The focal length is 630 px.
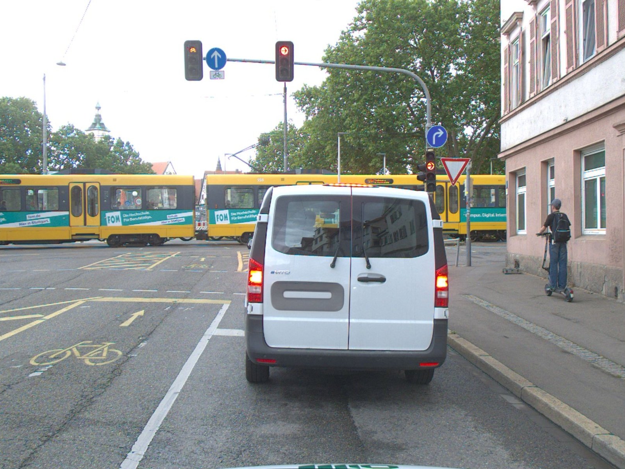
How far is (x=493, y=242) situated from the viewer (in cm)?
3244

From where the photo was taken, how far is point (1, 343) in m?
7.91

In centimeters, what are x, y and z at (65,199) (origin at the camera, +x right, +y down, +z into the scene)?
(-1279, -172, 3272)

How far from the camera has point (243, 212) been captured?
3195 cm

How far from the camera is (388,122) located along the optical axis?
41.5m

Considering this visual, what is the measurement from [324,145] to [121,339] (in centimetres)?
4121

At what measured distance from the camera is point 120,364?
6.91 meters

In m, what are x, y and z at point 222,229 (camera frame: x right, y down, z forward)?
(-4.52, -0.25, 31.82)

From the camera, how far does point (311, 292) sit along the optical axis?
17.8 ft

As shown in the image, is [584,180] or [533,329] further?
[584,180]

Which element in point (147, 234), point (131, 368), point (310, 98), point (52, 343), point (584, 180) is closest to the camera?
point (131, 368)

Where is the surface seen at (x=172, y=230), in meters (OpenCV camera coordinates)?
(-6.99, -0.18, 31.50)

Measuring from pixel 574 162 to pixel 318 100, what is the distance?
32.2 meters

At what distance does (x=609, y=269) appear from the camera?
12332 mm

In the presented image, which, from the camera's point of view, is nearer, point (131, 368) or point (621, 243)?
point (131, 368)

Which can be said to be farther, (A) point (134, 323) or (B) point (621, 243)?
(B) point (621, 243)

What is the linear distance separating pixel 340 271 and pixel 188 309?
6088mm

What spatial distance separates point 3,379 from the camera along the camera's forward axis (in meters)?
6.14

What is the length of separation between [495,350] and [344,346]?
2.75 metres

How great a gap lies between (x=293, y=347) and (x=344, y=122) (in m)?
40.0

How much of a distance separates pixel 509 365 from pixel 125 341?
4.76m

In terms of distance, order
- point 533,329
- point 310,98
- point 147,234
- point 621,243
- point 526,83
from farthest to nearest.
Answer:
1. point 310,98
2. point 147,234
3. point 526,83
4. point 621,243
5. point 533,329

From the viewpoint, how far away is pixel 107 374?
6.52 meters
